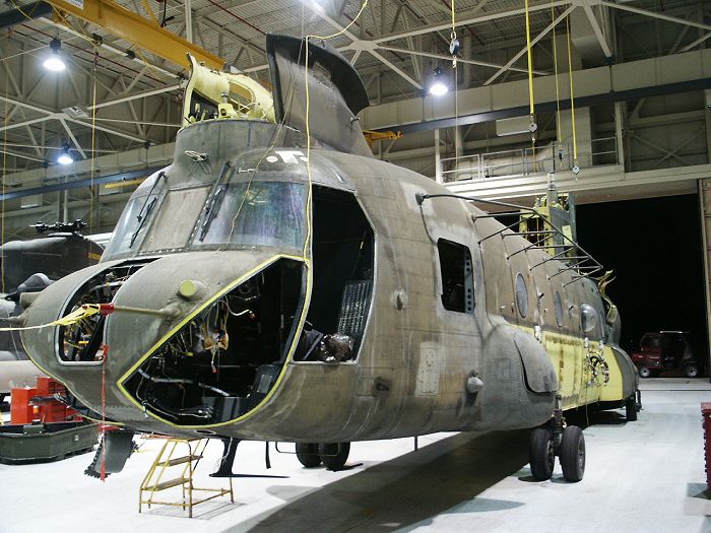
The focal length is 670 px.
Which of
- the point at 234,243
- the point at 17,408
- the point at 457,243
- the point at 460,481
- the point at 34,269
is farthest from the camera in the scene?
the point at 34,269

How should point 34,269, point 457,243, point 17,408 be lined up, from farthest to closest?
1. point 34,269
2. point 17,408
3. point 457,243

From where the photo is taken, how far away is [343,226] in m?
7.84

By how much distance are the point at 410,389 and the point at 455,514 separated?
225 cm

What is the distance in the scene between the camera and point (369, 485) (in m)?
9.43

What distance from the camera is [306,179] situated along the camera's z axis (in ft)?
21.4

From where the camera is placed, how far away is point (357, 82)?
28.4ft

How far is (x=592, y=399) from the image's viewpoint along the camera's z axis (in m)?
13.1

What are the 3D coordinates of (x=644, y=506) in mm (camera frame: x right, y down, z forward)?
(3567, 2959, 8211)

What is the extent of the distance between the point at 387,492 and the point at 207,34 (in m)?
19.6

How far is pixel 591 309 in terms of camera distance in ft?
45.5

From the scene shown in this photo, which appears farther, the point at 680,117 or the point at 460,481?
the point at 680,117

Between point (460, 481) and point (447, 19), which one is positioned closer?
point (460, 481)

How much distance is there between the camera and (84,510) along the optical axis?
27.6ft

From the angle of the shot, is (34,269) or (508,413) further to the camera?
(34,269)

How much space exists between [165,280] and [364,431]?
2384 millimetres

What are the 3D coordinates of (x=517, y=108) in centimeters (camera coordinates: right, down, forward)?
(583, -570, 2394)

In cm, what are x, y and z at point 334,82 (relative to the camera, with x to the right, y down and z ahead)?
(-27, -234, 847)

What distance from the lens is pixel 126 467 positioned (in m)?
11.1

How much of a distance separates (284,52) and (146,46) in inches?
496

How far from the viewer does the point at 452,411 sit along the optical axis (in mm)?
7141

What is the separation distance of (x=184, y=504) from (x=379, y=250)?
413cm

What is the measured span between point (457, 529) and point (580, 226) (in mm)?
25071
